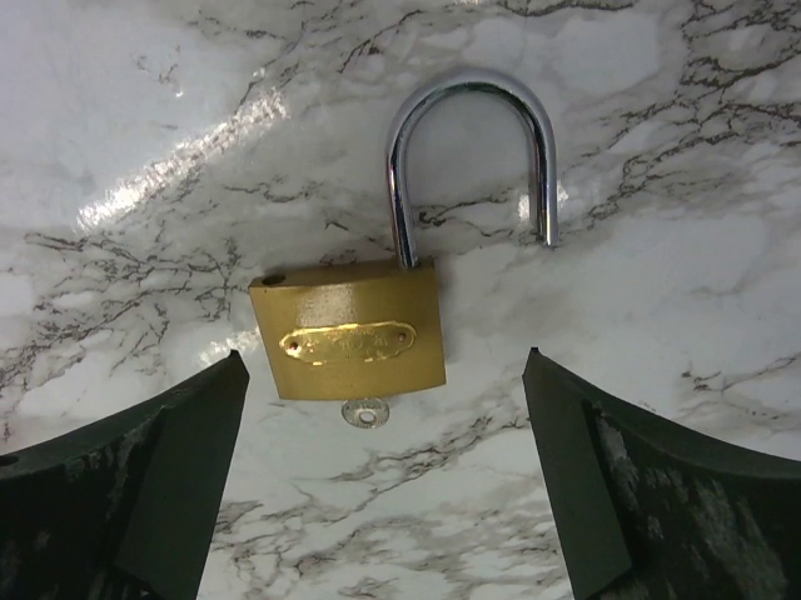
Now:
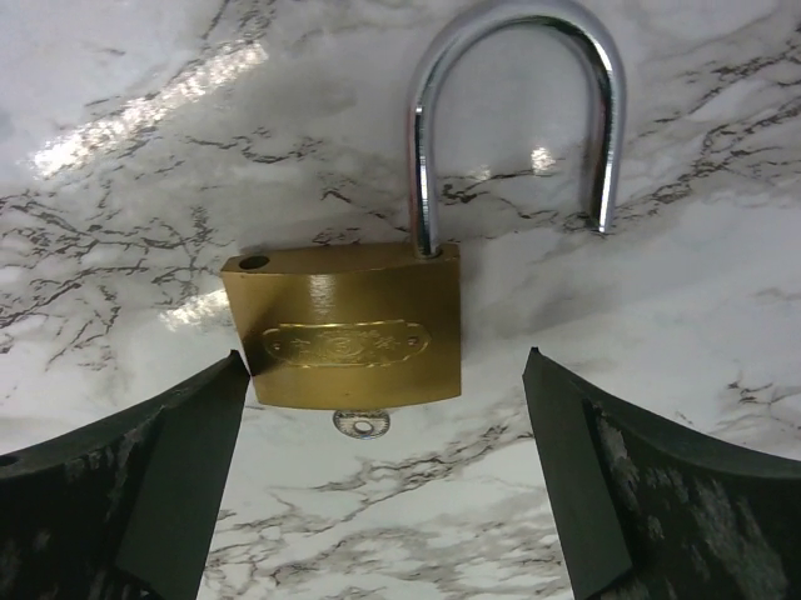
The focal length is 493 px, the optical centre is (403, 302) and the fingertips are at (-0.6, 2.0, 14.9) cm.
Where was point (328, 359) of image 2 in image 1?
[334, 356]
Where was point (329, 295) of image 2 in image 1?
[332, 303]
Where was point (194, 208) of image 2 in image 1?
[227, 239]
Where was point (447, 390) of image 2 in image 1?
[434, 379]
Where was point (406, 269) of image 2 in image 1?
[392, 279]
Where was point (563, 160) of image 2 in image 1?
[512, 189]
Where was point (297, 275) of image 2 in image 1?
[307, 287]
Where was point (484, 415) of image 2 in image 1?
[471, 407]
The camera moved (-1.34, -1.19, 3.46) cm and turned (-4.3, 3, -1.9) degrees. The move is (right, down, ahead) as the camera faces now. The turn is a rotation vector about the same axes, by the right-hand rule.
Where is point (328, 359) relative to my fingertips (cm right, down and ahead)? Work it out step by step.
Same point in image 1: (334, 356)
Lens distortion: small
With the camera's turn undone = (334, 356) rotated by (4.3, -3, 1.9) degrees = (307, 316)
Disparity in y = 316 − 359 = -43 px
Pixels from centre = 316 − 302 = 14 px
Depth = (focal length × move down − pixels from centre × move ahead) ÷ disparity = (493 × (-1.19) − 14 × 3.46) ÷ (-43) = (-586.67 − 48.44) ÷ (-43) = -635.11 ÷ (-43) = 14.8 cm
Right of the camera = (x − centre x) × depth ÷ focal length = (328 − 403) × 14.8 ÷ 493 = -2.3 cm
Down from the camera = (y − centre y) × depth ÷ focal length = (359 − 302) × 14.8 ÷ 493 = 1.7 cm
From the fingertips = (right, down, depth) − fingertips = (-2.3, 1.7, 14.8) − (-0.6, 2.0, 14.9) = (-1.7, -0.3, -0.1) cm
Between the fingers? yes
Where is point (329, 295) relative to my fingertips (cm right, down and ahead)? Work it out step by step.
Same point in image 1: (332, 303)
Lens distortion: small
With the camera's turn undone = (332, 303) rotated by (4.3, -3, 1.9) degrees = (306, 263)
Disparity in y = 263 − 295 = -32 px
Pixels from centre = 263 − 302 = -39 px
Depth = (focal length × move down − pixels from centre × move ahead) ÷ disparity = (493 × (-1.19) − (-39) × 3.46) ÷ (-32) = (-586.67 − (-134.94)) ÷ (-32) = -451.73 ÷ (-32) = 14.1 cm
Right of the camera = (x − centre x) × depth ÷ focal length = (329 − 403) × 14.1 ÷ 493 = -2.1 cm
Down from the camera = (y − centre y) × depth ÷ focal length = (295 − 302) × 14.1 ÷ 493 = -0.2 cm
From the fingertips = (right, down, depth) − fingertips = (-2.1, -0.2, 14.1) − (-0.6, 2.0, 14.9) = (-1.5, -2.2, -0.8) cm
Between the fingers? no
